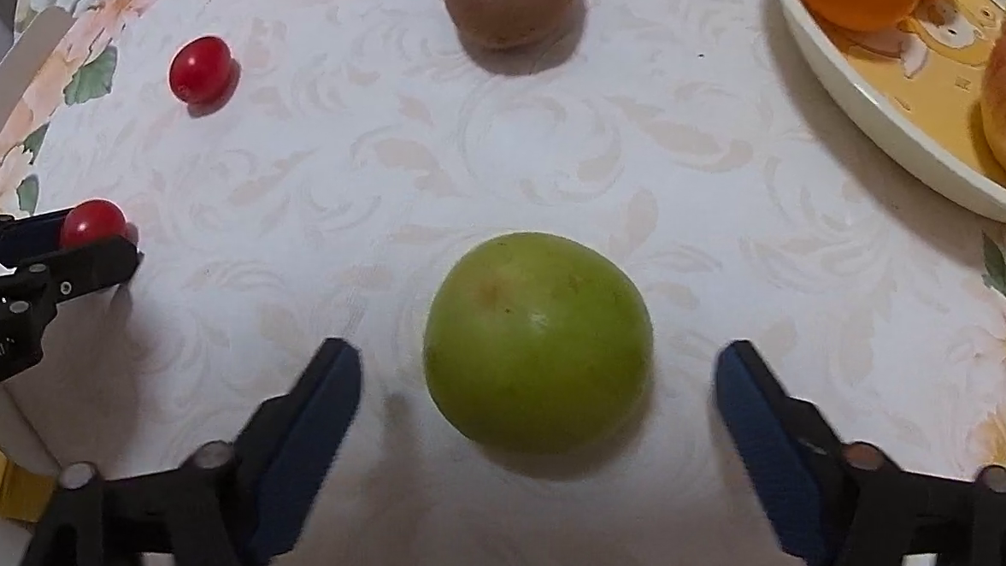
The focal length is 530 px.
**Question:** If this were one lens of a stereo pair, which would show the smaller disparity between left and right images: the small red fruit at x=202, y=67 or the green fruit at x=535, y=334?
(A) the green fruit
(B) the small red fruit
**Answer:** B

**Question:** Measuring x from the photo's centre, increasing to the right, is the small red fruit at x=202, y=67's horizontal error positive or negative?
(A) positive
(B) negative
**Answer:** B

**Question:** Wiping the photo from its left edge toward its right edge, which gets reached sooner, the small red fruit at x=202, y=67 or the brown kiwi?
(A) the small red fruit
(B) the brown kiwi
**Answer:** A

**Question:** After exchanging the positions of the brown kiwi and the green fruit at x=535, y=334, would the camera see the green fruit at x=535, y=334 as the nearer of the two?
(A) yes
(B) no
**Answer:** B

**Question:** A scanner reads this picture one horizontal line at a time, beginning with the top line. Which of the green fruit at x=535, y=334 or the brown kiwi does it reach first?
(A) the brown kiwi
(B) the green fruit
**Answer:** A

